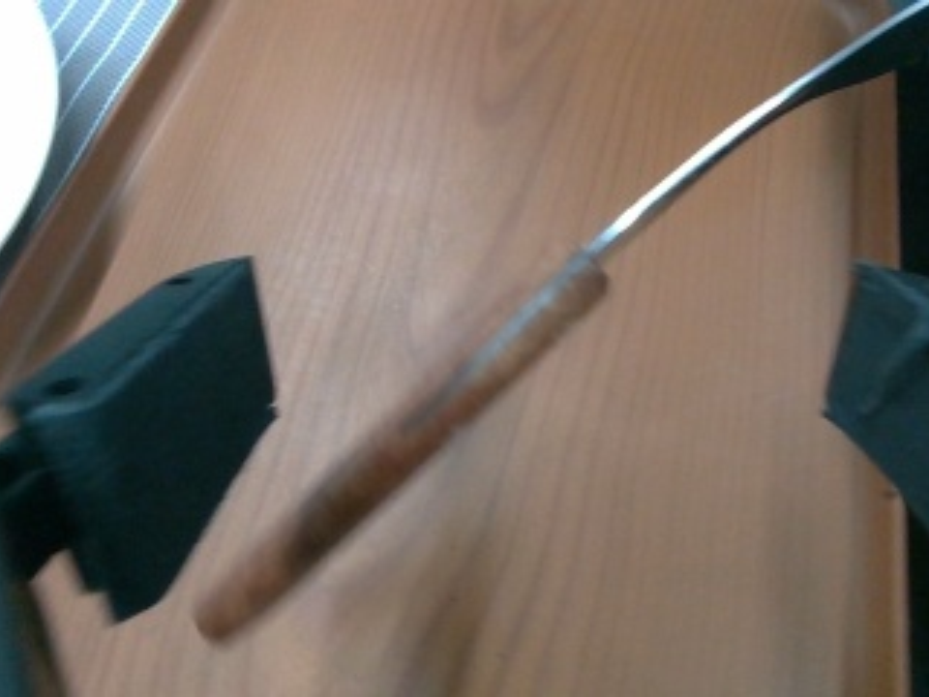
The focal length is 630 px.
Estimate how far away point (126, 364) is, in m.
0.064
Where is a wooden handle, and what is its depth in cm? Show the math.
Pixel: (373, 471)
Edges: (202, 627), (594, 265)
Span in pixels = √((594 - 202)² + (627 - 265)²) = 534 px
True span ≈ 15.2 cm
Distance from the camera = focal length × true span / span in pixels = 630 × 15.2 / 534 = 17.9 cm
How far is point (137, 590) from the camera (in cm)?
6.7
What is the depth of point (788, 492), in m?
0.180
